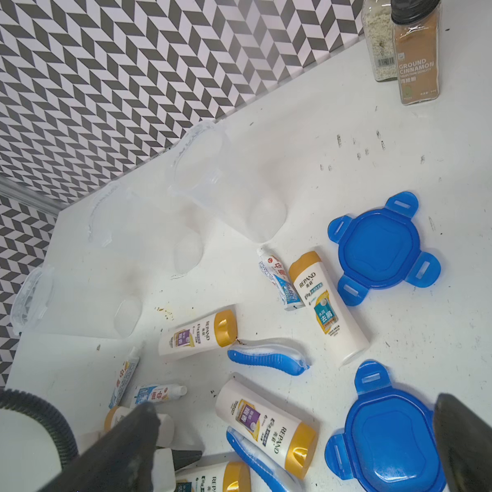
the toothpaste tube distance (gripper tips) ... 23.7 cm
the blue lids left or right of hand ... right
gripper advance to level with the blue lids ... 20.6 cm
